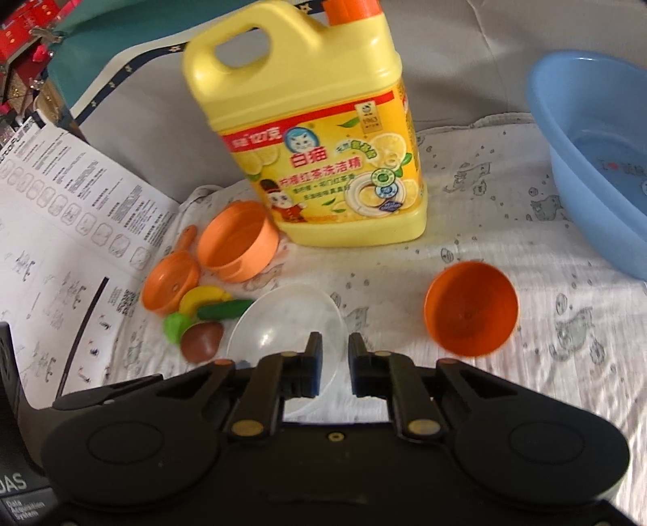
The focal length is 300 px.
- The spot at pixel (153, 461) vs the spot at pixel (383, 193), which is nearer the lens?
- the spot at pixel (153, 461)
- The spot at pixel (496, 320) vs the spot at pixel (91, 274), which is nearer the lens?
- the spot at pixel (496, 320)
- The spot at pixel (382, 204) vs the spot at pixel (128, 85), which is nearer the lens?
- the spot at pixel (382, 204)
- How far does the spot at pixel (521, 239) lie from the point of view of this shot? Give it in centimetres.
- 22.7 centimeters
